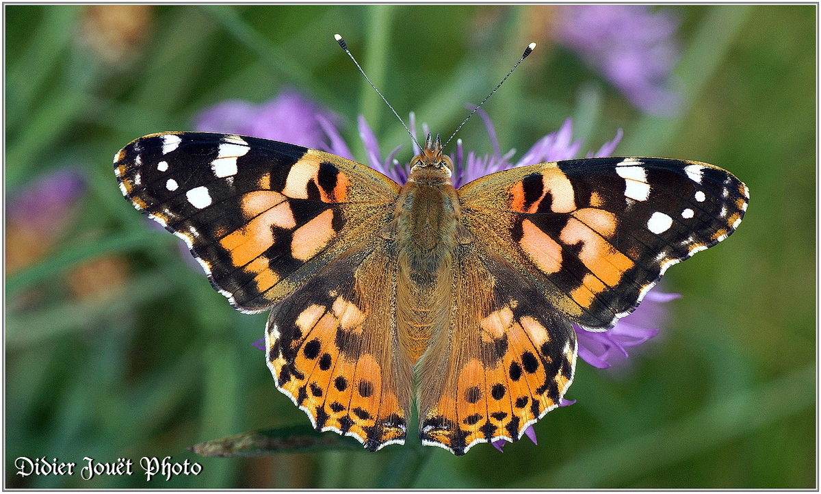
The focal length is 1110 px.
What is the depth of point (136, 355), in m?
0.149
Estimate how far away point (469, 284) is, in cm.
10.4
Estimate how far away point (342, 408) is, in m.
0.096
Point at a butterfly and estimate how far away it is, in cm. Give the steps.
Pixel: (424, 270)
Opposite edges: (124, 191), (720, 241)
Size in pixels = √((720 − 124)² + (241 − 191)²) = 598 px
Physical size ≈ 5.5 cm
Distance from the camera = focal length × physical size ÷ size in pixels = 1110 × 5.5 ÷ 598 = 10.2 cm
